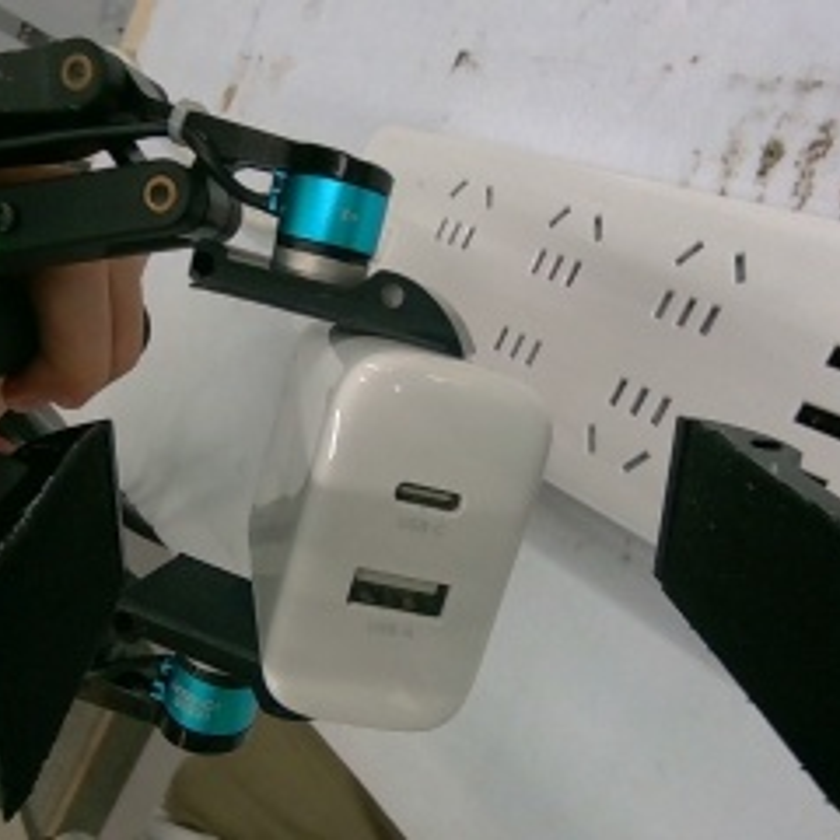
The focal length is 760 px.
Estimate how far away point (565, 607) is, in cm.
23.0
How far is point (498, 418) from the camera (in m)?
0.07
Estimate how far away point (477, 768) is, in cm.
23.9
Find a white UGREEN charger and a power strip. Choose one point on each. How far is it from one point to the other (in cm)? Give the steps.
White UGREEN charger: pixel (400, 474), depth ≈ 7.4 cm
Power strip: pixel (670, 302), depth ≈ 19.6 cm
Difference across the image ≈ 9.1 cm
Depth difference = 19.6 − 7.4 = 12.2 cm
Total distance = √(difference across the image² + depth difference²) = √(9.1² + 12.2²) = 15.2 cm
